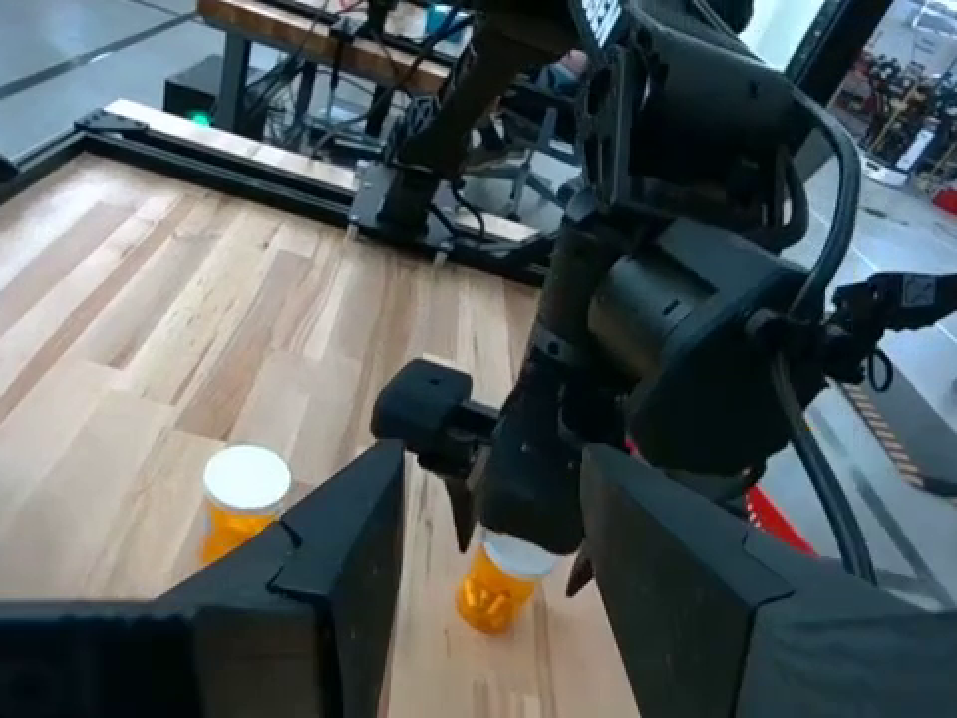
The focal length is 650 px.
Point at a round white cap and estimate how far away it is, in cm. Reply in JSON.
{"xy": [246, 469], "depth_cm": 35.1}
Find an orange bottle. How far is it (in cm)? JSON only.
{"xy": [511, 565], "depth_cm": 35.6}
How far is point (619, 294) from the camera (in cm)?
23.1
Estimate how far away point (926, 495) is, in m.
2.527
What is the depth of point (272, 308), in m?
0.590
